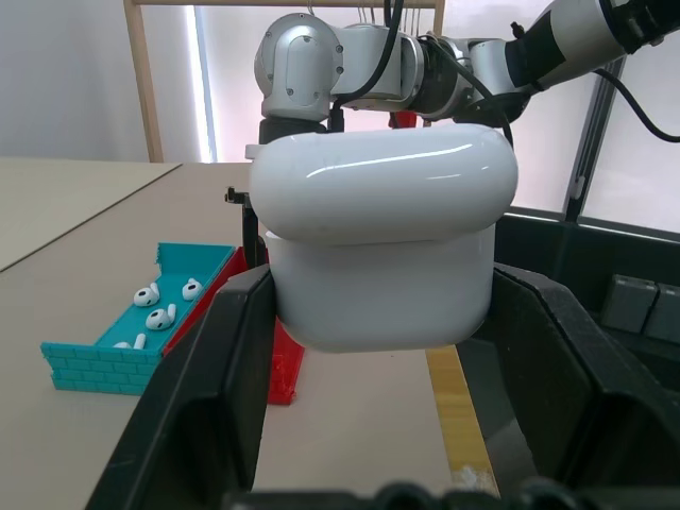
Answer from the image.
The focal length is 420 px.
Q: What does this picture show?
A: It shows a gripper holding a shiny white case over a table, with white earbuds in a teal tray nearby and another robot arm behind.
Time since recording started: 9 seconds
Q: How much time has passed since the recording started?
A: 9 seconds have passed since the recording started.
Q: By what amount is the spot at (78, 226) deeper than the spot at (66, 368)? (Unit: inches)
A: 9.6
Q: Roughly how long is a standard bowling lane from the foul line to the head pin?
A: About 60 feet (18 metres)
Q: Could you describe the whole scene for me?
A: Black gripper fingers hold a glossy white case with rounded edges above a beige table. On the left, a teal tray with a brick-like pattern holds several white earbuds, with a red tray or bin beside it. A white and grey robot arm reaches across the background in front of pale, translucent panels.
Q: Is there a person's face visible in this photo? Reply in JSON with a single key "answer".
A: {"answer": "no"}
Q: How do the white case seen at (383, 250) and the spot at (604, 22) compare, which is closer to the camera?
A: white case seen at (383, 250)
